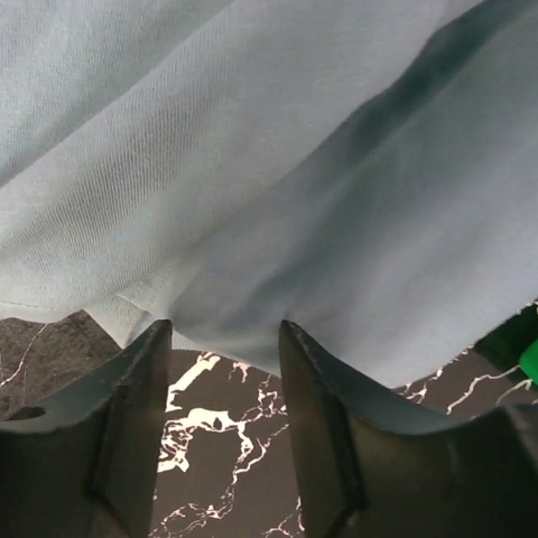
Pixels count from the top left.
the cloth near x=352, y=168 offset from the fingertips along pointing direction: 30 mm
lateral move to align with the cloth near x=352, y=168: 40 mm right
